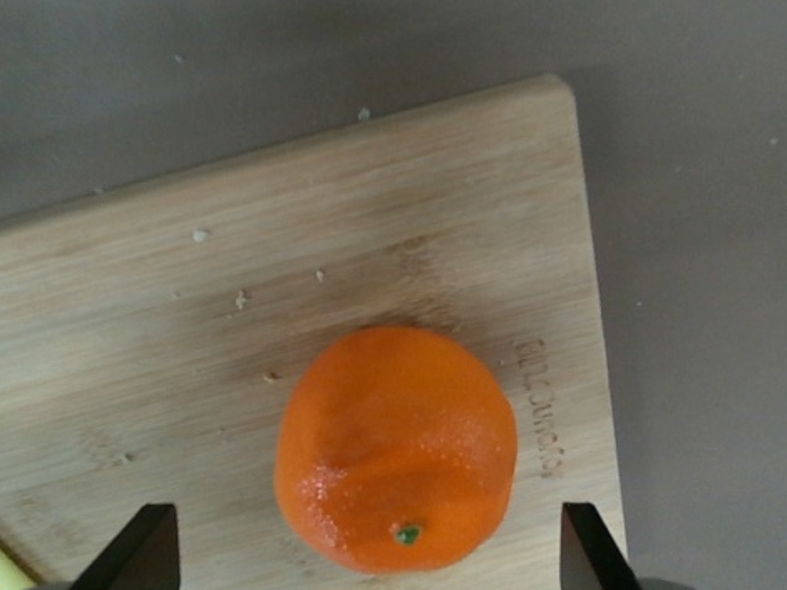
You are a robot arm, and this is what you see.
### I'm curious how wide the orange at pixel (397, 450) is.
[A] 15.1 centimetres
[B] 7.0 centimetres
[B] 7.0 centimetres

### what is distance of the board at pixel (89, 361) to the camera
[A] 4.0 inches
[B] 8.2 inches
[B] 8.2 inches

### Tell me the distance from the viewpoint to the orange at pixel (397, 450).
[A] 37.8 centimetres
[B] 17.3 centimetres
[B] 17.3 centimetres

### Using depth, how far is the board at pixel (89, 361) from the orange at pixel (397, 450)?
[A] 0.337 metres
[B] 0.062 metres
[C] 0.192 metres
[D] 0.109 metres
[D] 0.109 metres

